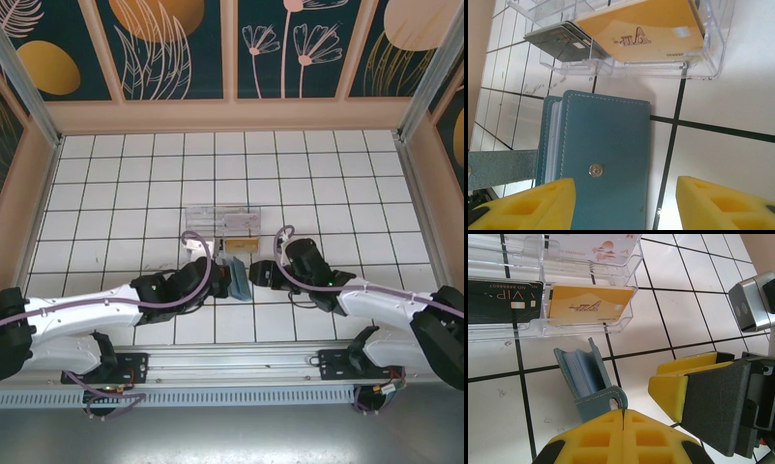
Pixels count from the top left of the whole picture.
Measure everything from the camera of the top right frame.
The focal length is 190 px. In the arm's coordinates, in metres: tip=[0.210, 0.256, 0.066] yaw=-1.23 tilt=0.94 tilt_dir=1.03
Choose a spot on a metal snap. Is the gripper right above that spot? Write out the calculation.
Metal snap: at (594, 169)
Spot straight below the gripper: (676, 177)
Offset right in the picture ≈ -0.035 m
Offset up in the picture ≈ 0.007 m
Picture right, in the arm's axes = (cos(yaw), sin(yaw)) = (cos(-1.23), sin(-1.23)) = (0.334, -0.942)
Picture up, in the arm's axes = (-sin(yaw), cos(yaw)) = (0.942, 0.334)
Move = offset right × picture right + offset up × picture up = -0.035 × (0.334, -0.942) + 0.007 × (0.942, 0.334) = (-0.005, 0.035) m
Target = tip + move = (0.210, 0.256) + (-0.005, 0.035) = (0.205, 0.291) m
Length of the move = √((-0.005)² + 0.035²) = 0.035 m
Lined up (within 0.02 m)? 0.035 ≥ 0.02, so no
